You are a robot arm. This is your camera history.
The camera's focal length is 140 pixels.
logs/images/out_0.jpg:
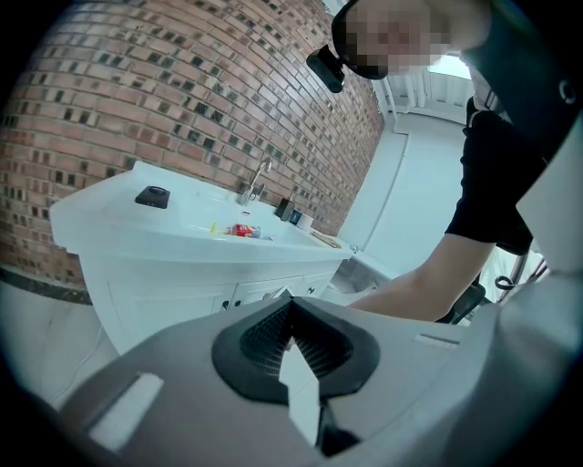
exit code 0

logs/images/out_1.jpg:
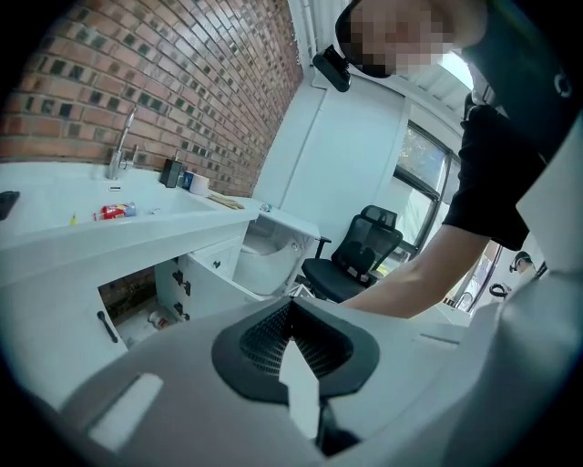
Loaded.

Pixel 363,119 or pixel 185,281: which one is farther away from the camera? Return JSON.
{"value": "pixel 363,119"}
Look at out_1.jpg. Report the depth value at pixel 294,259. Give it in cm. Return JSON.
{"value_cm": 115.9}
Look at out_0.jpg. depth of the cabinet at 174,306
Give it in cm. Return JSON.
{"value_cm": 22.9}
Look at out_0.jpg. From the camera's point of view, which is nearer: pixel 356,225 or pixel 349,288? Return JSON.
{"value": "pixel 349,288"}
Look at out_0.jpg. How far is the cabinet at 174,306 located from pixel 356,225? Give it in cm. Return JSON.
{"value_cm": 174.4}
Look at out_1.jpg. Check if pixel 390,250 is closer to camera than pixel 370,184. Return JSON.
{"value": true}
